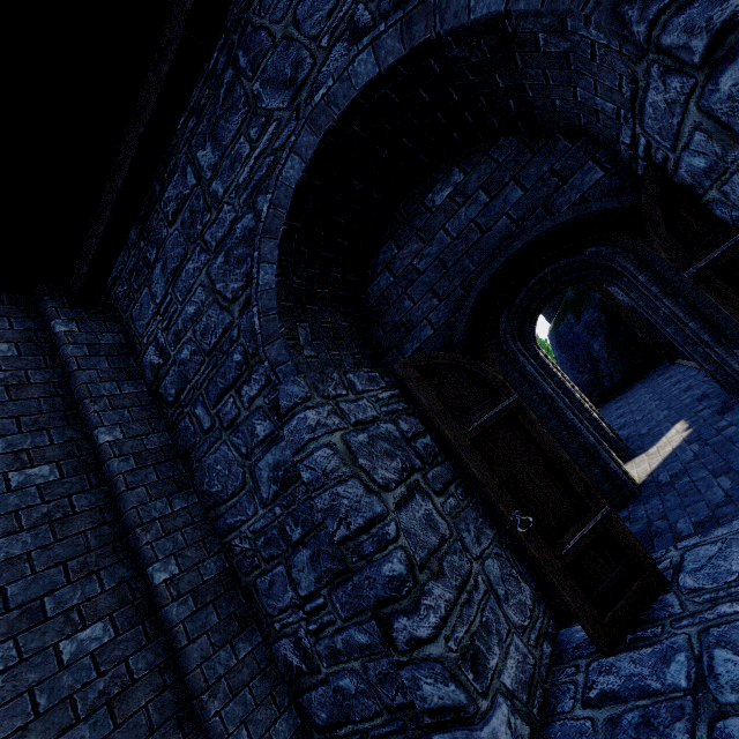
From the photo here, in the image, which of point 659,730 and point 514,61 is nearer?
point 659,730

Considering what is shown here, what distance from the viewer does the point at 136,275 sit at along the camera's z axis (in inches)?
177

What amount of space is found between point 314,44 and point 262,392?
2835 millimetres

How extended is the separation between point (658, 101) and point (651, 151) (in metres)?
0.58

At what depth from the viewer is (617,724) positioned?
2125mm

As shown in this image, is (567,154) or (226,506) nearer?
(567,154)

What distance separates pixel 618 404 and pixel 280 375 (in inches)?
488

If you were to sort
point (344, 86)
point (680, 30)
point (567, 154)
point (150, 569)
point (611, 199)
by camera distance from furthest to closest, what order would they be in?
point (150, 569) > point (567, 154) > point (611, 199) > point (344, 86) > point (680, 30)

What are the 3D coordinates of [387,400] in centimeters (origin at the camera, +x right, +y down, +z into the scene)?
(18, 32, 381)

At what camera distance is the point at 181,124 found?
384cm

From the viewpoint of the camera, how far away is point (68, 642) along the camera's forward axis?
2857mm

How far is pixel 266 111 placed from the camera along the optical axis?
318 centimetres

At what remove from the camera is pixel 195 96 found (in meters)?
3.69

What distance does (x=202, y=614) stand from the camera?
3.37 m

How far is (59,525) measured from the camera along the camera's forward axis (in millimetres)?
3266

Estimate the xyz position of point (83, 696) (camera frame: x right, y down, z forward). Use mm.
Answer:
(-2115, 2422, 2734)

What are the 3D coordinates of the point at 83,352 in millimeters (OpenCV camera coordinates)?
(-3263, -191, 4219)

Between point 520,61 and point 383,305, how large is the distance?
7.57 ft

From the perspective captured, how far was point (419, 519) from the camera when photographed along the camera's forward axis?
2930 millimetres

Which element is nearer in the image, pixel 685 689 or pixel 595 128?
pixel 685 689

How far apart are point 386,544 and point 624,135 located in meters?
3.28

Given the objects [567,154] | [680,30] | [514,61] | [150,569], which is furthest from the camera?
[150,569]

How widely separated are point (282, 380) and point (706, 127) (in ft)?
10.1
